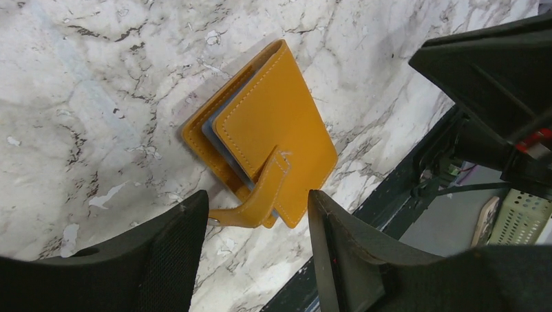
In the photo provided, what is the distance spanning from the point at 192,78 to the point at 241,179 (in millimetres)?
67

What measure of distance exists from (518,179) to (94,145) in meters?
0.406

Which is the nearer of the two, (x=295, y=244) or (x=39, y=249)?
(x=39, y=249)

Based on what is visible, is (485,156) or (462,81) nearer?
(462,81)

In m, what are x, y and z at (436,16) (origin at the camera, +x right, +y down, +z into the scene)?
(0.154, -0.134, 0.288)

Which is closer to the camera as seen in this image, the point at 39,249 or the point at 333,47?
the point at 39,249

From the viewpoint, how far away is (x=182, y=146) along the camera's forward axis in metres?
0.164

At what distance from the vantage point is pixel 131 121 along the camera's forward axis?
0.471 ft

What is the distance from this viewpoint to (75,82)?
0.408 ft

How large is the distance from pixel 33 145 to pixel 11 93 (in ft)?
0.072

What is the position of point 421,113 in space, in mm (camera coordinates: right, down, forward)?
(162, -47, 332)

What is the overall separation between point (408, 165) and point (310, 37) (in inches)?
8.84

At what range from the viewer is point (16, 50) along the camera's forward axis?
0.110 meters

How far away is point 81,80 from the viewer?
125 millimetres

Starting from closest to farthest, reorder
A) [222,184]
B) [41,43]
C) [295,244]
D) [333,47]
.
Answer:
[41,43] < [222,184] < [333,47] < [295,244]

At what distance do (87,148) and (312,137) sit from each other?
0.428 ft

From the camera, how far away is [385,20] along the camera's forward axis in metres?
0.242

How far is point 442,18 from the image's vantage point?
296 millimetres

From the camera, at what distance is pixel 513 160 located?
33.8cm

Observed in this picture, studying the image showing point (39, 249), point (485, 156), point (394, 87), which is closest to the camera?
point (39, 249)

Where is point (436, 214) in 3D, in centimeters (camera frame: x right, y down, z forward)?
(24.9, 9.1, 46.3)

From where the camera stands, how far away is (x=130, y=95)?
0.140 metres

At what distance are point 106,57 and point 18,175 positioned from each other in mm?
62
